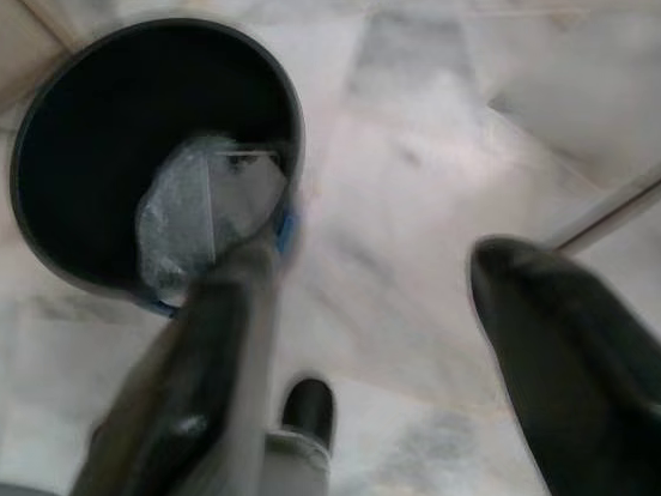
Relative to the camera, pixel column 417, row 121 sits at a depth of seventy-two centimetres.
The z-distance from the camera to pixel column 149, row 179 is sixty-three centimetres.
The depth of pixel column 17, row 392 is seventy centimetres.
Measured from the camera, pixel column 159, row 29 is forty-six centimetres away.
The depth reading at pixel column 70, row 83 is forty-seven centimetres.
